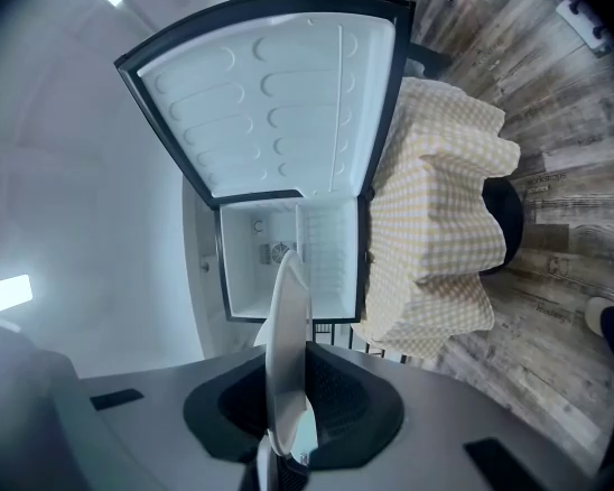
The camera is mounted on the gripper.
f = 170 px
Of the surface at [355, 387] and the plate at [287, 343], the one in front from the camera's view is the surface at [355, 387].
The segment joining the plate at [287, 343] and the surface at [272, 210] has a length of five hundred sixty-seven millimetres.
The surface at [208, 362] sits sixty-three millimetres from the camera.
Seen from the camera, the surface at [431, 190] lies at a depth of two hundred thirty-five millimetres.
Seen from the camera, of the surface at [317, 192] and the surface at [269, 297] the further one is the surface at [269, 297].
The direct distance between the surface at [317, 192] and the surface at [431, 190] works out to two hundred twenty-eight millimetres.
